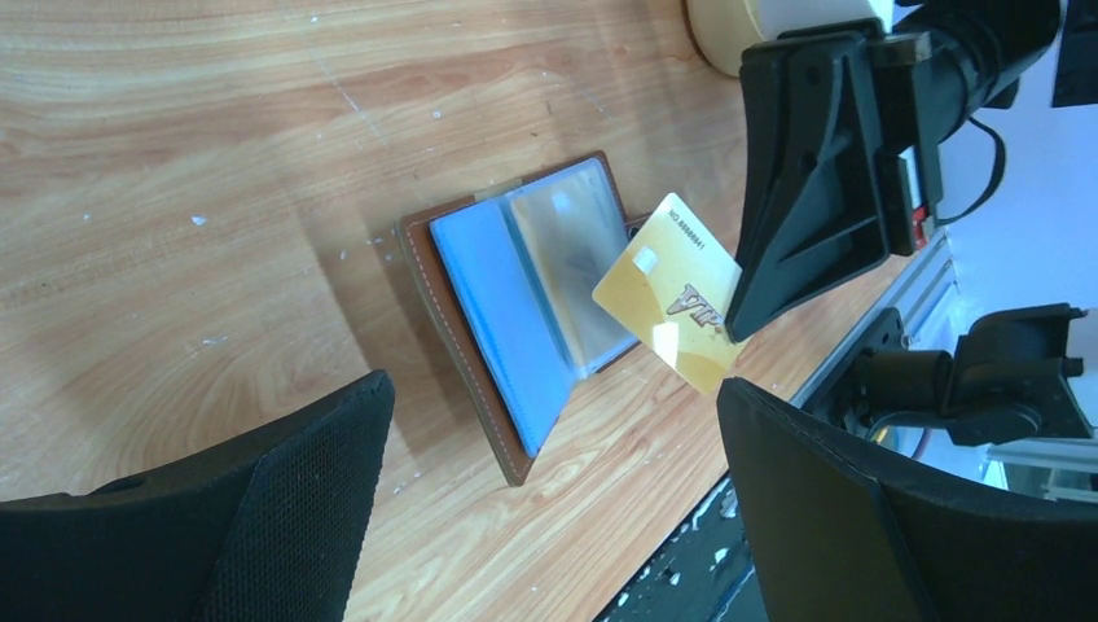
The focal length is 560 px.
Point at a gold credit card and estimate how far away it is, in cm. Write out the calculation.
Pixel: (664, 290)
Edge pixels: (646, 344), (726, 252)
Apparent size = √((726 − 646)² + (344 − 252)²) = 122 px
Physical size ≈ 5.5 cm
Distance = focal length × physical size ÷ apparent size = 560 × 5.5 ÷ 122 = 25.2 cm
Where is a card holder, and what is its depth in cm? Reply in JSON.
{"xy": [425, 252], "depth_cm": 18.5}
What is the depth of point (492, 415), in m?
0.199
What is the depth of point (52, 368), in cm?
15.8
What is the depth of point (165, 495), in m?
0.070
